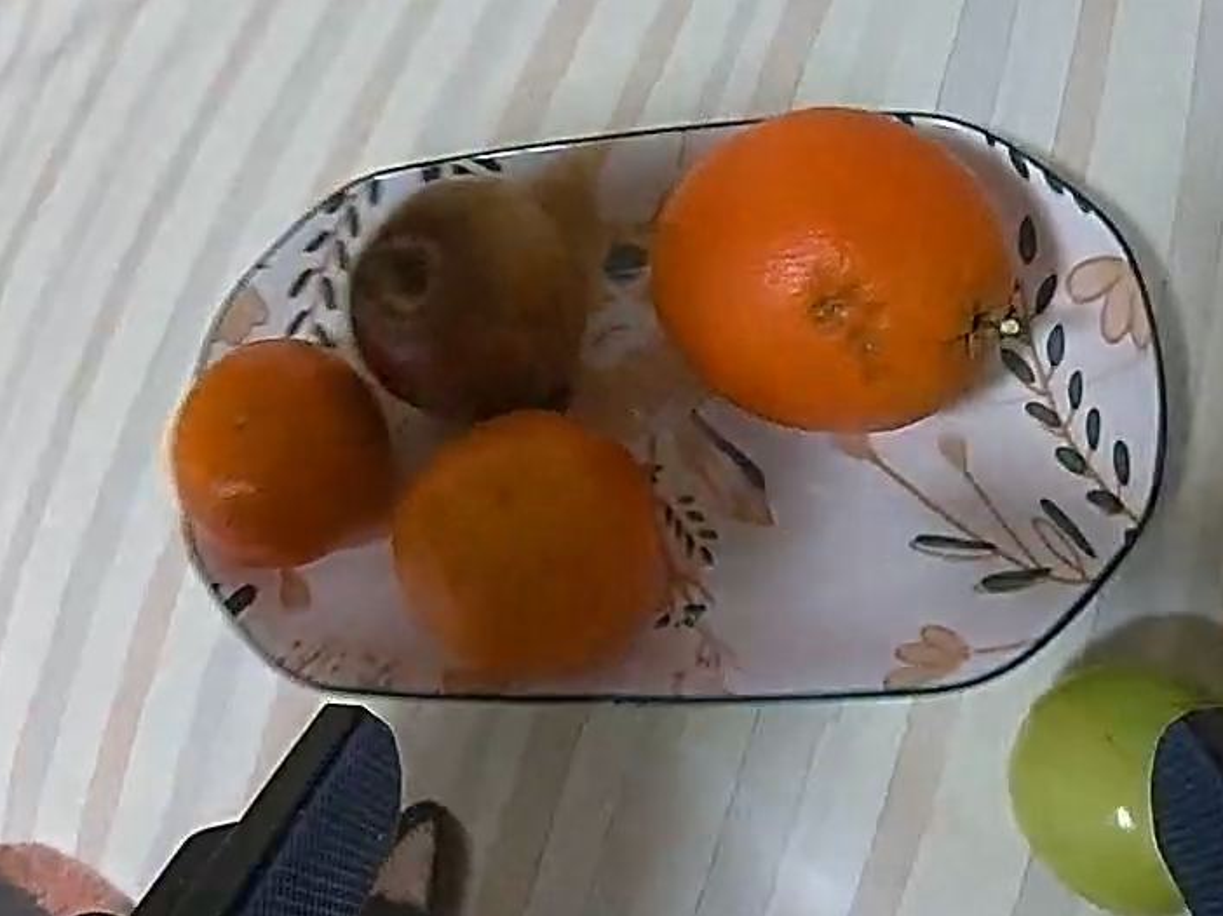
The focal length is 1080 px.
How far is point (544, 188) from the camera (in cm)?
30.7
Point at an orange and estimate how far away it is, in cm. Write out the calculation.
Location: (831, 263)
Edges: (652, 269), (1013, 269)
Size in pixels = 1013 − 652 = 361 px
Actual size ≈ 8.2 cm
Distance = focal length × actual size / size in pixels = 1080 × 8.2 / 361 = 24.5 cm
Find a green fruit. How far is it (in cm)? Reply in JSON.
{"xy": [1084, 751], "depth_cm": 21.9}
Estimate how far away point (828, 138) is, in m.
0.231
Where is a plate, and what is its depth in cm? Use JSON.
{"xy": [929, 554], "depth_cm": 27.1}
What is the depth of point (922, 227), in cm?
22.4
